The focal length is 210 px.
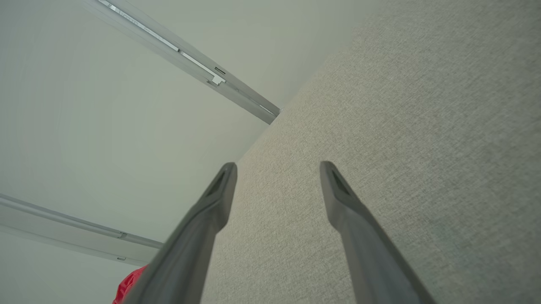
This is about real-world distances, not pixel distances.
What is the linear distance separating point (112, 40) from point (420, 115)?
757 millimetres

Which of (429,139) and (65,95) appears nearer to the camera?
(429,139)

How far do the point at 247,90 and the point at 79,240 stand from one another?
1.098 meters

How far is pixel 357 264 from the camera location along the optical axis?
0.215 ft

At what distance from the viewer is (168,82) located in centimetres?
66.1

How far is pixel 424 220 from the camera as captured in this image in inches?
5.43

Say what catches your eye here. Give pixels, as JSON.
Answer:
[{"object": "garment", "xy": [128, 287]}]

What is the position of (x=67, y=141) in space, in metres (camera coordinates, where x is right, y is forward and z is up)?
(-0.741, 0.737, 0.043)

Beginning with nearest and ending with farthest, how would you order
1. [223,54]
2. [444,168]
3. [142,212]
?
[444,168], [223,54], [142,212]

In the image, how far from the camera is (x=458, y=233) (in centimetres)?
12.1

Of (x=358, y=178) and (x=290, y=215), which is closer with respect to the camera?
(x=358, y=178)

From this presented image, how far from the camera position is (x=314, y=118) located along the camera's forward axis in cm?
29.7

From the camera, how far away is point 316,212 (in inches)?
8.36

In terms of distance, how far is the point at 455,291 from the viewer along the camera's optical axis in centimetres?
11.1

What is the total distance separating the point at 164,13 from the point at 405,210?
0.704m

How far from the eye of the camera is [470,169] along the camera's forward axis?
130 millimetres

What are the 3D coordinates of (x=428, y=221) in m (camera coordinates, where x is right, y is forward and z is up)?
(0.104, 0.135, -0.046)

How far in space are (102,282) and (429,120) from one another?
52.32 inches
